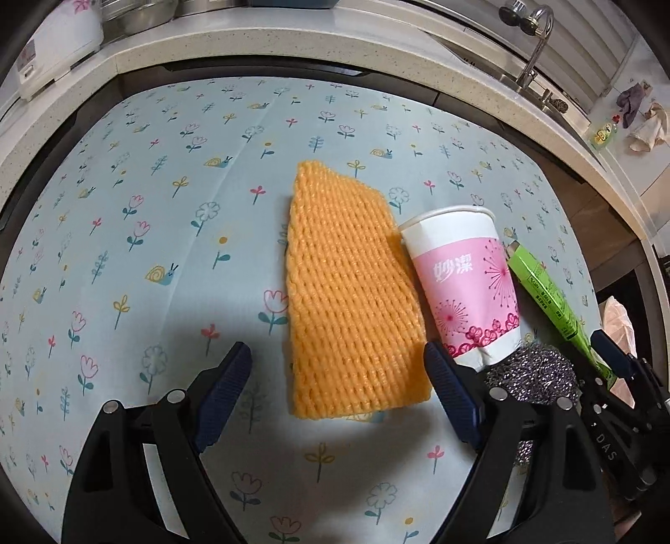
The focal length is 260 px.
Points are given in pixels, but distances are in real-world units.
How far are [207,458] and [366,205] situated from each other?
16.5 cm

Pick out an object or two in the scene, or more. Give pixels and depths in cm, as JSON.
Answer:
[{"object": "steel wool scrubber", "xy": [532, 376], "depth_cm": 9.3}, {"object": "orange knitted cloth", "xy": [347, 293], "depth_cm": 12.6}, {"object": "flowered tablecloth", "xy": [146, 209], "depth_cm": 14.3}]

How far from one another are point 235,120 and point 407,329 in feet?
0.749

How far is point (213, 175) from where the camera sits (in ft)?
0.537

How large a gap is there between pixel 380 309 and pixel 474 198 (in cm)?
15.3

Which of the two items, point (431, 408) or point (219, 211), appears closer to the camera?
point (431, 408)

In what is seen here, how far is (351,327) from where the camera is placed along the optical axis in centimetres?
11.9

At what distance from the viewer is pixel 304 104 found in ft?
0.743

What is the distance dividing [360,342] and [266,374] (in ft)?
0.156

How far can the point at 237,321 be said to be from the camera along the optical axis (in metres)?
0.123

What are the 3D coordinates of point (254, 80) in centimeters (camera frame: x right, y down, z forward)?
(-10.2, -24.0, 24.7)

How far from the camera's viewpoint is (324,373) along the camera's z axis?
4.32 inches

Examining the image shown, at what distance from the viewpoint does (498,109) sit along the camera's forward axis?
266 mm

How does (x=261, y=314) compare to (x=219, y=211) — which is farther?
(x=219, y=211)

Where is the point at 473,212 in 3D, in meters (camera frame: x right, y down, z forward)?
(0.073, -0.031, 0.121)

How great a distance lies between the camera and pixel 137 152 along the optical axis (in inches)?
6.58

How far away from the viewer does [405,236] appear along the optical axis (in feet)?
0.432

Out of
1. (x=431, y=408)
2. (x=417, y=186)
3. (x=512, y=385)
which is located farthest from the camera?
(x=417, y=186)
